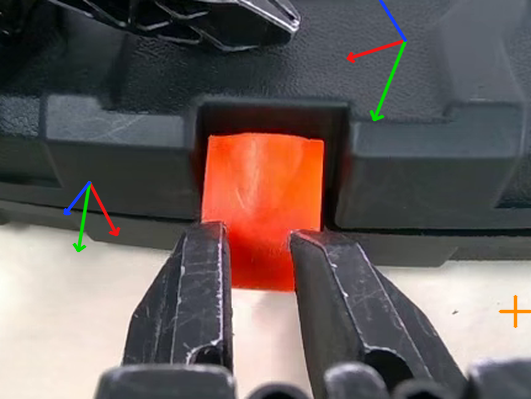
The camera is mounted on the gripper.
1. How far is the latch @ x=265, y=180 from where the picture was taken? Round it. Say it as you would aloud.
twelve centimetres
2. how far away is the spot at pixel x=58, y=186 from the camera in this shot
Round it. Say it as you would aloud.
fifteen centimetres
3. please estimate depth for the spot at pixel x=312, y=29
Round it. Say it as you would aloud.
fourteen centimetres
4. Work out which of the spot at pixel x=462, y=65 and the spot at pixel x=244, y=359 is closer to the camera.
the spot at pixel x=462, y=65
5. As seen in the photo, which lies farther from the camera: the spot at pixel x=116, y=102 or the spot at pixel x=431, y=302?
the spot at pixel x=431, y=302
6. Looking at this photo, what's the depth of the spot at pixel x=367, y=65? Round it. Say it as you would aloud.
fourteen centimetres
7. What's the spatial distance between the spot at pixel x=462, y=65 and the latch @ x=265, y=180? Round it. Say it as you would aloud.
six centimetres
